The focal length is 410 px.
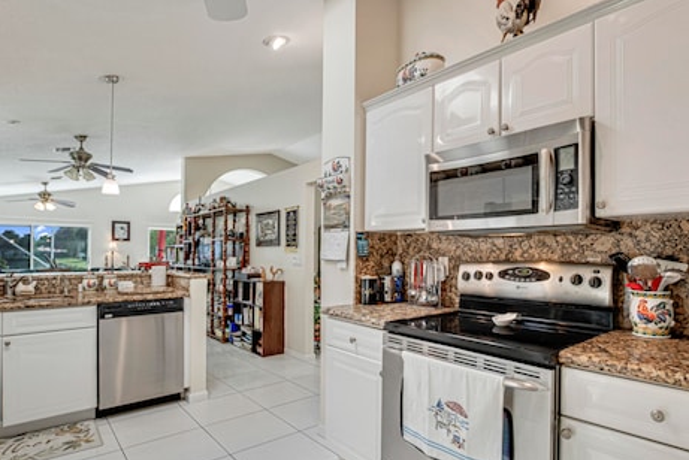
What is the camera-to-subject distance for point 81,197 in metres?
10.2

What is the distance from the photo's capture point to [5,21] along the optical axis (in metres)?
2.88

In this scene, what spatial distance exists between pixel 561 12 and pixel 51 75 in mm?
3968

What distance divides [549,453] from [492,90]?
5.02 feet

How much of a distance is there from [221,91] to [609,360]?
4.16 m

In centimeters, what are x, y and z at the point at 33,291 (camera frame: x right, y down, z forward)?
(-249, 51, 333)

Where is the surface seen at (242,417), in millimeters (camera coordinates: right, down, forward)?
(-768, 1434, 3036)

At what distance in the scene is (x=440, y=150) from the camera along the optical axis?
7.05 ft

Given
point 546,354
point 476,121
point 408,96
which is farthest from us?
point 408,96

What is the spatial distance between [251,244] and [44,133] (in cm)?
288

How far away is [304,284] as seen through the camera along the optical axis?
4869 millimetres

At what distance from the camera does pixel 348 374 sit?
7.13 feet

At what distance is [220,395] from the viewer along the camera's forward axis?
11.6 ft

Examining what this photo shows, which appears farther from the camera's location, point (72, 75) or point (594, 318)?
point (72, 75)

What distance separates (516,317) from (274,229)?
4.10m

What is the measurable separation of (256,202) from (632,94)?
16.6 feet

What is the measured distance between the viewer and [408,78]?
7.88ft

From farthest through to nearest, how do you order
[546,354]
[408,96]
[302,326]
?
[302,326] > [408,96] > [546,354]

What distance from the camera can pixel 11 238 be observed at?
9792 mm

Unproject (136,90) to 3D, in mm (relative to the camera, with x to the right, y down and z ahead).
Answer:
(-2023, -1347, 4181)

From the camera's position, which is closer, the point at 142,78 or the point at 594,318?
the point at 594,318

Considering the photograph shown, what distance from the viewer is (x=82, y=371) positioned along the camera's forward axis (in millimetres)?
2967

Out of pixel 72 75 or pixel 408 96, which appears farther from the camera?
pixel 72 75
